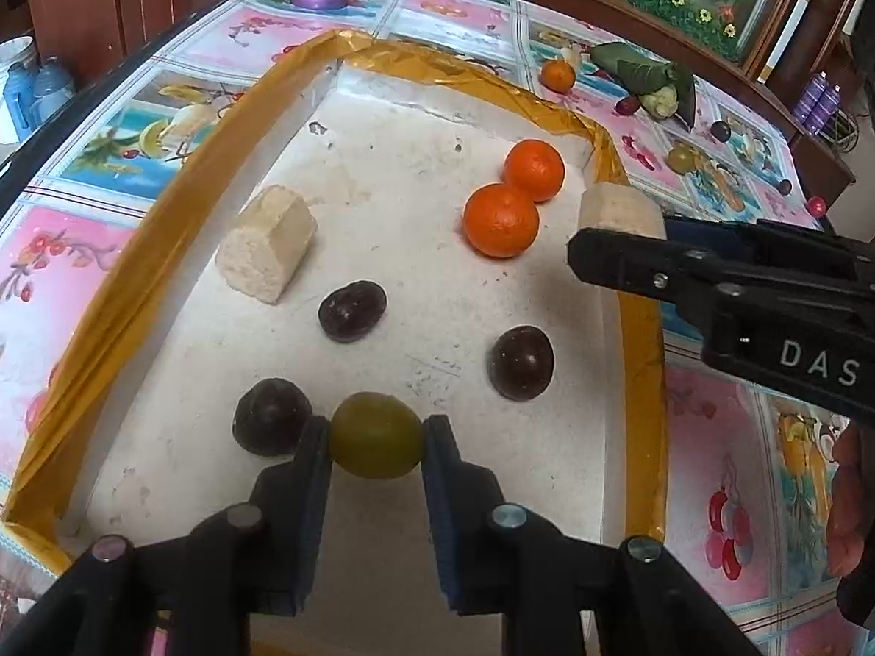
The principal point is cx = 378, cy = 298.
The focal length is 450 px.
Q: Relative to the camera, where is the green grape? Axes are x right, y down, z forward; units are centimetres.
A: [0.1, 3.3, 10.9]
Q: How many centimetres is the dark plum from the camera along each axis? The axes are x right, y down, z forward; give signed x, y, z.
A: [-3.0, 3.1, 12.9]
